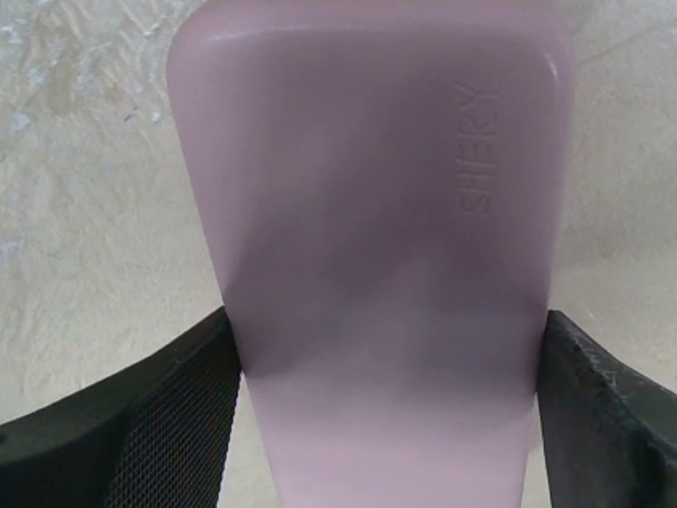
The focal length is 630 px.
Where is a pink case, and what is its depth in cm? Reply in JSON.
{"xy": [373, 111], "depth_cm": 9.9}
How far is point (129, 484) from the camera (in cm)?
8.3
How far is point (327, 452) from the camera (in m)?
0.147
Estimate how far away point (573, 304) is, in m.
0.174
